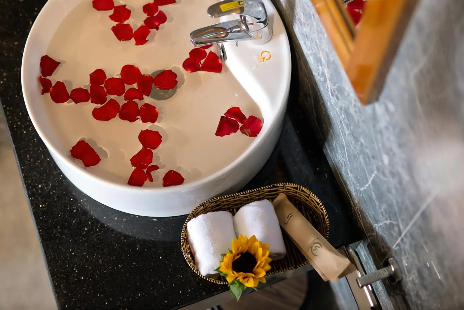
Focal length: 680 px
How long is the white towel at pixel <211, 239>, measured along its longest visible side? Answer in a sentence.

The estimate for the length of the white towel at pixel <211, 239> is 0.096 m.

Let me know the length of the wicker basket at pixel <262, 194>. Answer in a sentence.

A ruler laid along the wicker basket at pixel <262, 194> would read about 0.229 m.

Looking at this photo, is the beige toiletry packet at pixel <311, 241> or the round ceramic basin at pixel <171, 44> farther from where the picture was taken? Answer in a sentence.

Of the two, the beige toiletry packet at pixel <311, 241> and the round ceramic basin at pixel <171, 44>, the farther is the round ceramic basin.

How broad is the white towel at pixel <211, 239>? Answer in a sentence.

To grasp the white towel at pixel <211, 239>, the gripper must open about 0.064 m.

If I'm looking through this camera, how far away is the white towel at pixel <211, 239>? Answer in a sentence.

From the viewpoint of this photo, the white towel at pixel <211, 239> is 1.007 m away.

